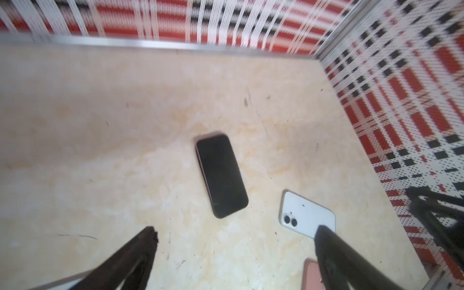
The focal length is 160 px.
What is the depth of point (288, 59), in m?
0.560
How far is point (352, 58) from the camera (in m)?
0.578
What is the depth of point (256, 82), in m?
0.468
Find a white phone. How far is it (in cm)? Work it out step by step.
Position in the image: (302, 216)
Endpoints: (300, 233), (313, 202)
Apparent span = √((313 − 300)² + (233 − 202)²) = 34 px
Physical span ≈ 7.3 cm
Depth = focal length × physical span ÷ apparent span = 160 × 7.3 ÷ 34 = 34.4 cm
